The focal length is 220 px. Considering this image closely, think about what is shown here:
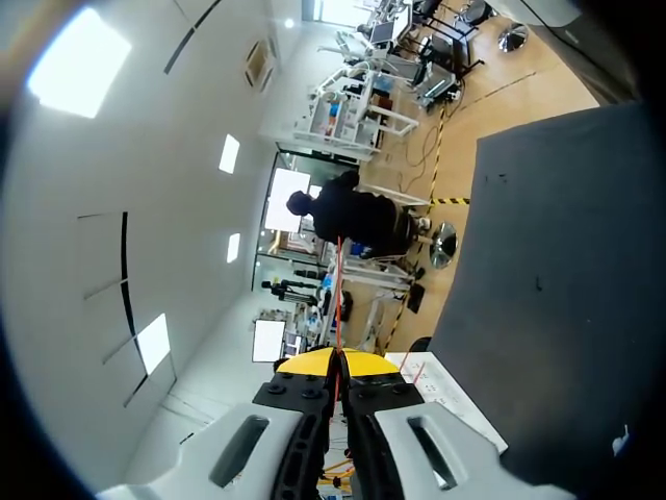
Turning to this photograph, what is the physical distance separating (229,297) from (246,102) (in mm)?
4070

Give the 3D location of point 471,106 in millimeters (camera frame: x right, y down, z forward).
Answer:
(1127, -1252, 1281)

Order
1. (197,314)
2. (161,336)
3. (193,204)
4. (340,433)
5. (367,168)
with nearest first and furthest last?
(161,336)
(340,433)
(193,204)
(197,314)
(367,168)

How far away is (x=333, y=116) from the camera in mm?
3754

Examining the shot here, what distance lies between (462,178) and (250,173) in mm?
4081

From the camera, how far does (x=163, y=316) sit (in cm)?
197.1

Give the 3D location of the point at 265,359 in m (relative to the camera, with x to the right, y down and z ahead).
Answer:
(-0.896, 1.292, 2.384)

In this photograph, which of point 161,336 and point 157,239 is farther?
point 161,336

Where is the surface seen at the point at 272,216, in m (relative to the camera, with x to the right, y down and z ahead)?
(-0.650, -0.379, 2.059)

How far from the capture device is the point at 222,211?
3.38 meters

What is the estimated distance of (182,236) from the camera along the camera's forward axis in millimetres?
2308

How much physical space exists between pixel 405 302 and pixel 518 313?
6.298 feet

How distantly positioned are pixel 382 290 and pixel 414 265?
0.43 m

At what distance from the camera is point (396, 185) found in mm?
2813

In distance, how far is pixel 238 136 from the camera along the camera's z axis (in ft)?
10.12

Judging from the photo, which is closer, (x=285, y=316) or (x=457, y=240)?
(x=457, y=240)

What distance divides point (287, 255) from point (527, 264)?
222.76 inches

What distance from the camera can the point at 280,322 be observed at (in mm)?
2380

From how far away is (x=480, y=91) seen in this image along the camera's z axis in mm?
1141

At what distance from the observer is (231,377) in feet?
8.79

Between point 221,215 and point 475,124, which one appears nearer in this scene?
point 475,124

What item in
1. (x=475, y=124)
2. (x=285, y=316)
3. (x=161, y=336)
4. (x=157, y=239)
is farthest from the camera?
(x=285, y=316)

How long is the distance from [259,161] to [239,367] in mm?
4222
